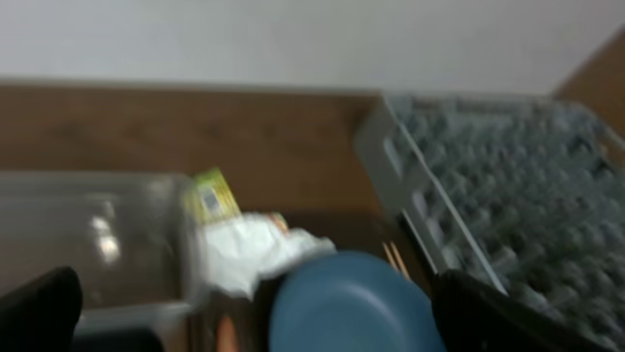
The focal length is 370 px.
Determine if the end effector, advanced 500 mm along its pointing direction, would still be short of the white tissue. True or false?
False.

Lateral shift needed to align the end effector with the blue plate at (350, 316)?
Estimate: 104 mm right.

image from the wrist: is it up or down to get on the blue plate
Shift down, then it points at the blue plate.

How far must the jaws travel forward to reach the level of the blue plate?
Still 231 mm.

